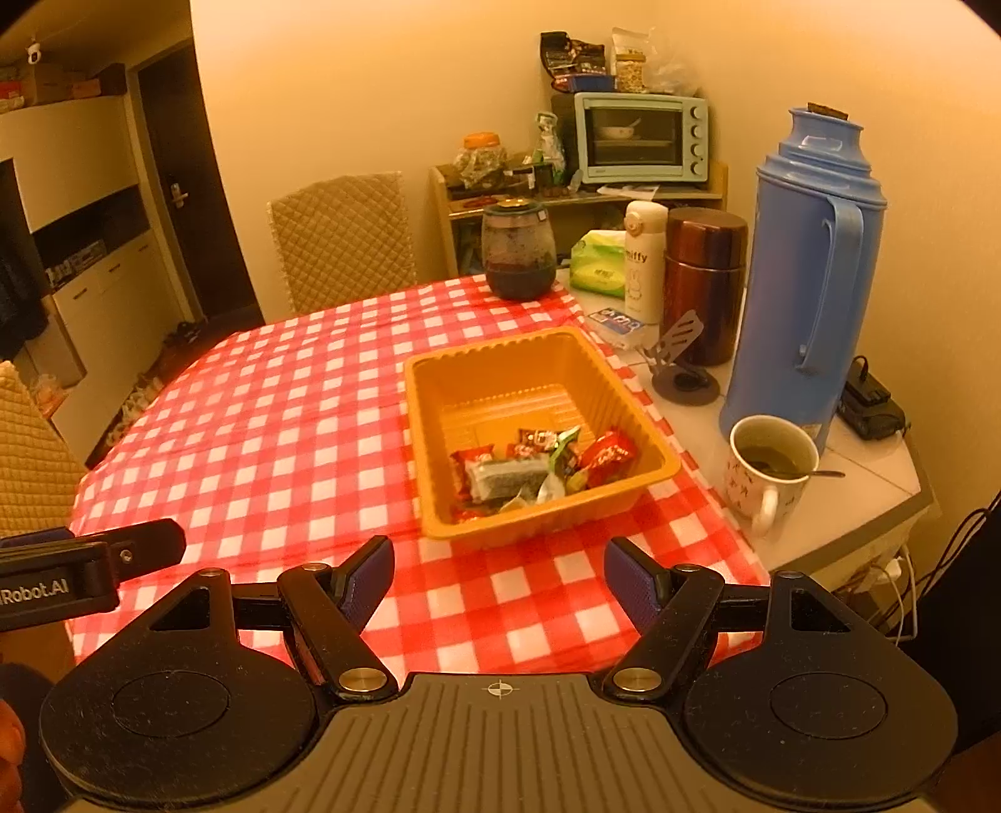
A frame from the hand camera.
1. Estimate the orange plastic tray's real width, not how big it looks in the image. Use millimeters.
Roughly 216 mm.
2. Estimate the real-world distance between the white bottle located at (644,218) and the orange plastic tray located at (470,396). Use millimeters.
Roughly 352 mm.
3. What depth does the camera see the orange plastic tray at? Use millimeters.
Roughly 570 mm.
